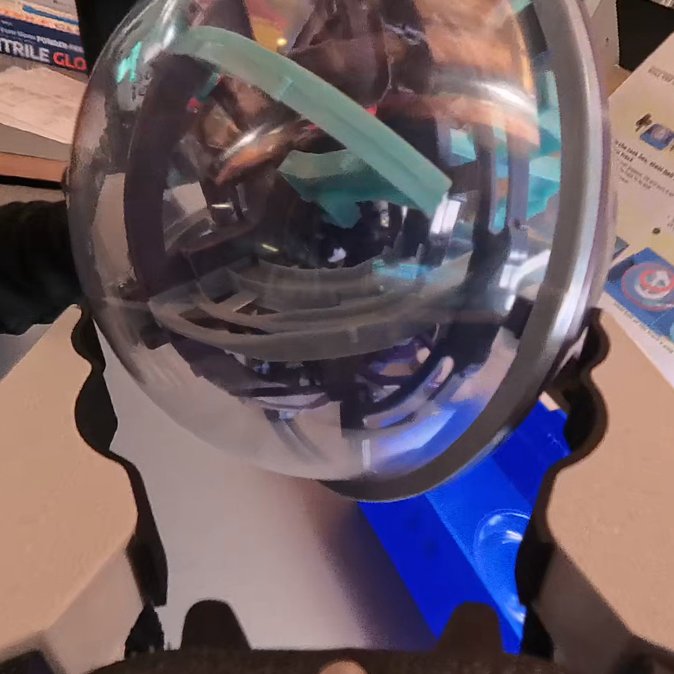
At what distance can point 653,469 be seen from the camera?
0.08 meters

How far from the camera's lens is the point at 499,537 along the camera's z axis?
488mm

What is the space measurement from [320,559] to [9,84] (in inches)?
32.92

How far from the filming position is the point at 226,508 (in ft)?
1.40

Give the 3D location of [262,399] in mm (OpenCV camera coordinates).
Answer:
(-17, 14, 115)

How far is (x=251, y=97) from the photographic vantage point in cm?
10.7

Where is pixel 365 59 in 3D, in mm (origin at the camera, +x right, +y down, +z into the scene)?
(6, -57, 104)

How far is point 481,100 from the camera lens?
0.10 meters

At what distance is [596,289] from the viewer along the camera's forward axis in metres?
0.11

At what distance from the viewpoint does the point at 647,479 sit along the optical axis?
7.6cm

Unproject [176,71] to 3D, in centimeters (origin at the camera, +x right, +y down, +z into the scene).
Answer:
(-3.5, -5.8, 11.3)

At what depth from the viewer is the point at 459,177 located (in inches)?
3.92

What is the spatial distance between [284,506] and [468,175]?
398mm

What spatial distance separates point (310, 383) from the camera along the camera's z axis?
0.366ft
